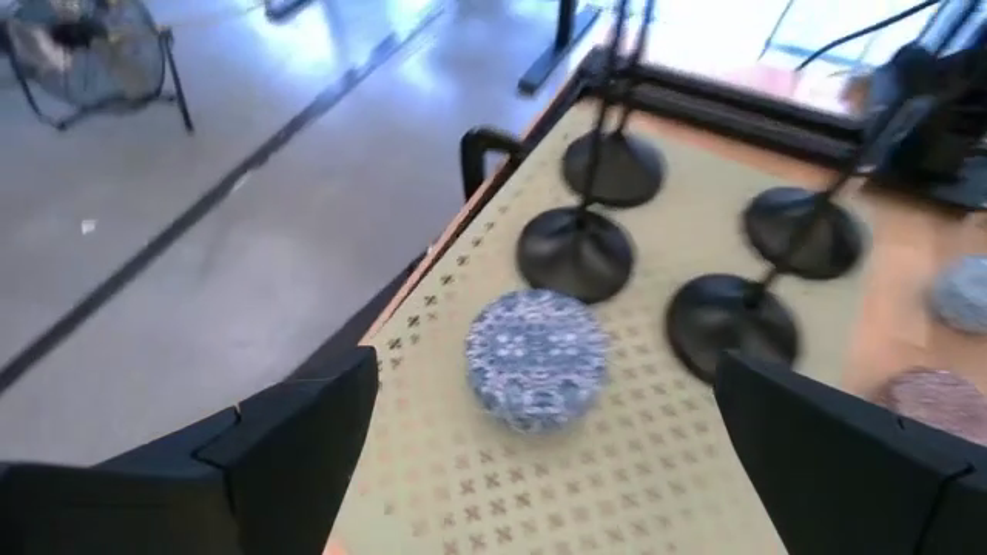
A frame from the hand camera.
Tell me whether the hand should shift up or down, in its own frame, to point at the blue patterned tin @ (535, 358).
down
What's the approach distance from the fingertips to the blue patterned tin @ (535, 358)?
9.6 cm
